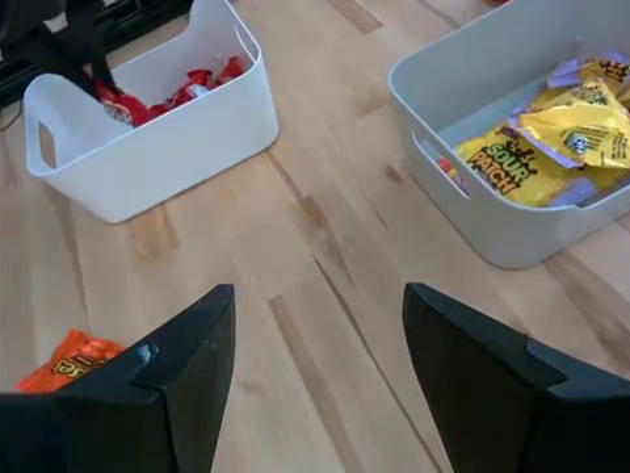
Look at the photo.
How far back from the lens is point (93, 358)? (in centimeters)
28.3 cm

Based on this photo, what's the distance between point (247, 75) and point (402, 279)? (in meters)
0.177 m

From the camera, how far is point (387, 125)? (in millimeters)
355 mm

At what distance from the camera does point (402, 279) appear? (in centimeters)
28.5 cm

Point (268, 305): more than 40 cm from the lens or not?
no

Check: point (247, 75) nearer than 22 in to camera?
yes

